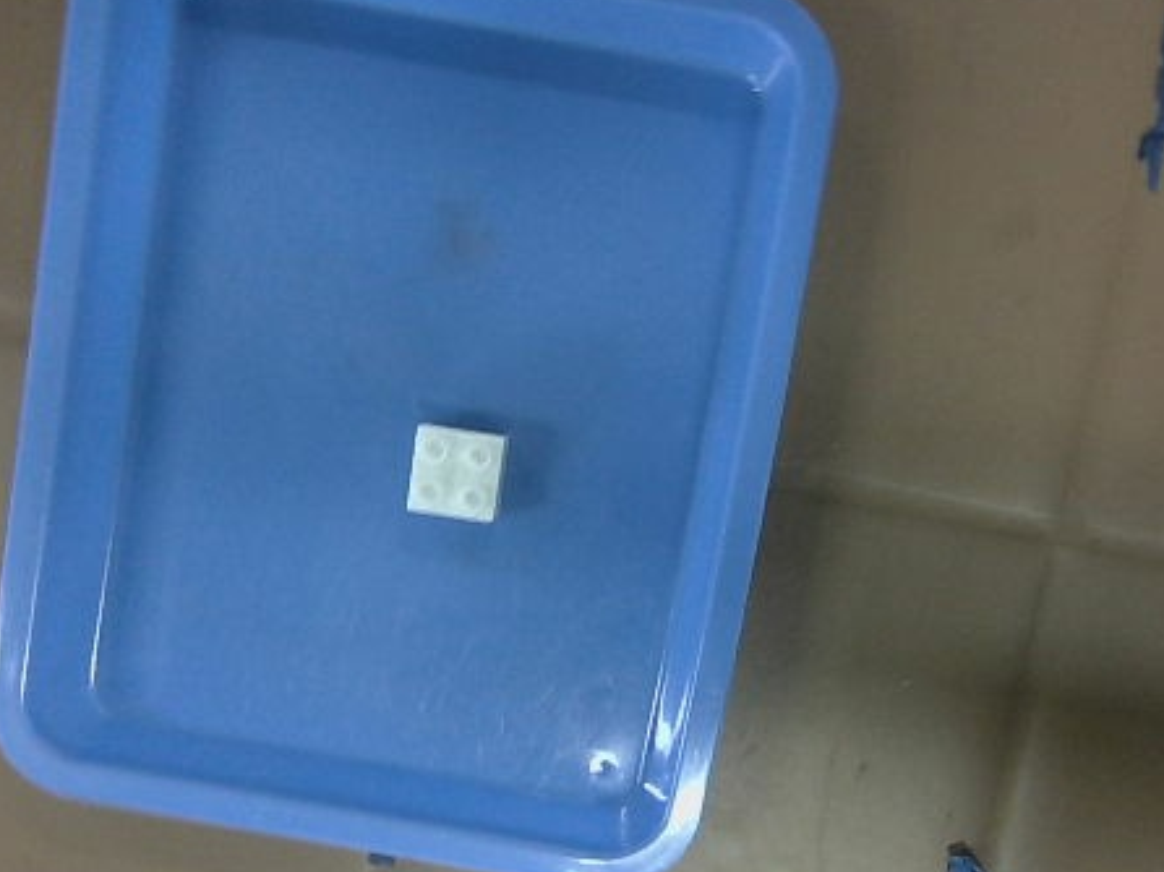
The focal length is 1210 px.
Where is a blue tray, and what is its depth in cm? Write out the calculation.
Location: (398, 173)
Edges: (35, 321), (770, 450)
Apparent span = √((770 − 35)² + (450 − 321)²) = 746 px
Actual span ≈ 26.1 cm
Depth = focal length × actual span ÷ apparent span = 1210 × 26.1 ÷ 746 = 42.3 cm
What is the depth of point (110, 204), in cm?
42.4
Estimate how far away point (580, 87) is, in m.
0.447
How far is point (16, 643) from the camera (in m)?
0.437
